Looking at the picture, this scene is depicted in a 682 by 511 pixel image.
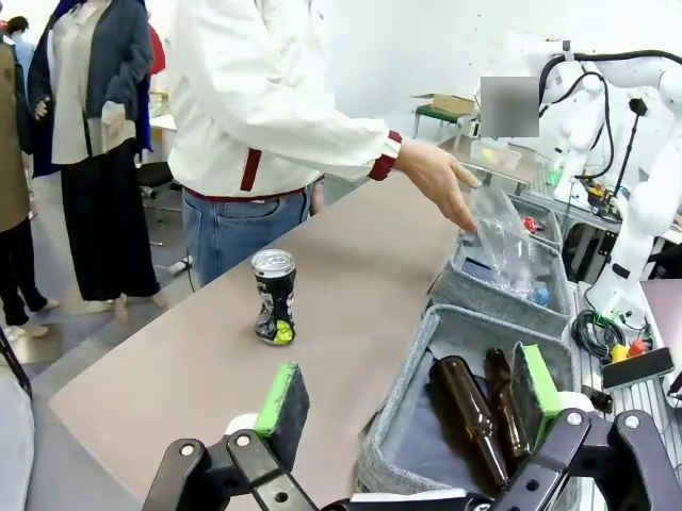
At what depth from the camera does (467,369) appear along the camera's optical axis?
46.7cm

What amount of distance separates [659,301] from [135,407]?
1330 mm

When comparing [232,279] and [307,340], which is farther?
[232,279]

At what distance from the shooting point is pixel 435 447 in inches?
16.28

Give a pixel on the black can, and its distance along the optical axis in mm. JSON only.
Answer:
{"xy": [275, 296], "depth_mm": 489}

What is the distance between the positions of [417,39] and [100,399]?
12.489 feet

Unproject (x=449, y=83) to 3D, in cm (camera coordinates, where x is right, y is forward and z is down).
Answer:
(101.0, 329.1, -168.4)

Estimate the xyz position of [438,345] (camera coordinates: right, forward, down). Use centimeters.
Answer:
(14.3, 55.2, 12.4)

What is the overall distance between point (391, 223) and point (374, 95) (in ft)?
8.951

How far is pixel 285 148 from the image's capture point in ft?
1.902

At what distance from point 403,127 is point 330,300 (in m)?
2.078

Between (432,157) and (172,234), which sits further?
(172,234)

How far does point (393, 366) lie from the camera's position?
0.532 meters

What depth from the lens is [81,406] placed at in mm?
381

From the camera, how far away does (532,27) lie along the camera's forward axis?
8.877 ft

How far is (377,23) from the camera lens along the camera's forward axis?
9.322ft

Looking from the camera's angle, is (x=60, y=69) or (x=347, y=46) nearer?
(x=60, y=69)

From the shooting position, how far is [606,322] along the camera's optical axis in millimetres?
866
